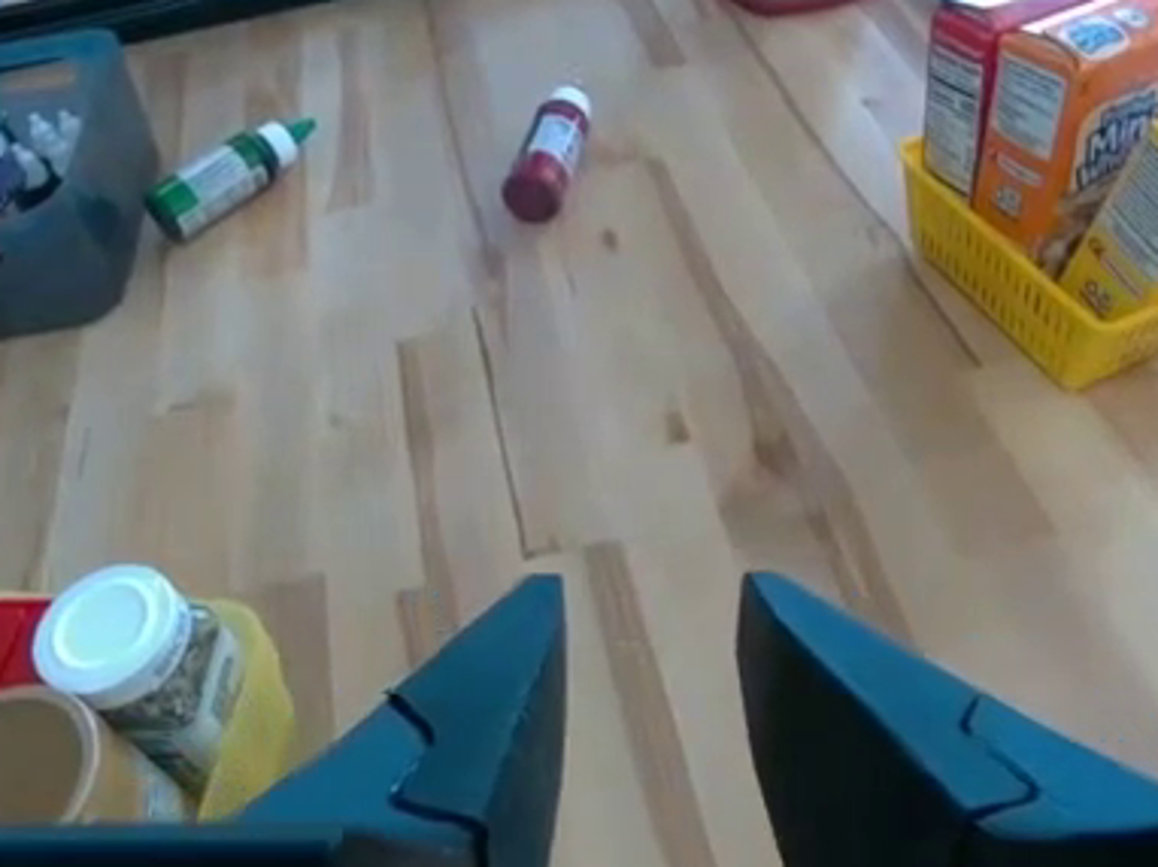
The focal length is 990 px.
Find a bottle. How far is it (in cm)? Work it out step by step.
Location: (231, 174)
Opposite edges: (155, 223), (312, 119)
Span in the image = sqrt((312 - 155)^2 + (223 - 119)^2) = 188 px
Physical span ≈ 12.2 cm
Distance = focal length * physical span / span in the image = 990 * 12.2 / 188 = 64.2 cm
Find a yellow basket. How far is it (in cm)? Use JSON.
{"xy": [1086, 347], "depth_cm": 42.3}
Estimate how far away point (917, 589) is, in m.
0.400
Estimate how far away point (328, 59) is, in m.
0.728
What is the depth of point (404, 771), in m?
0.064
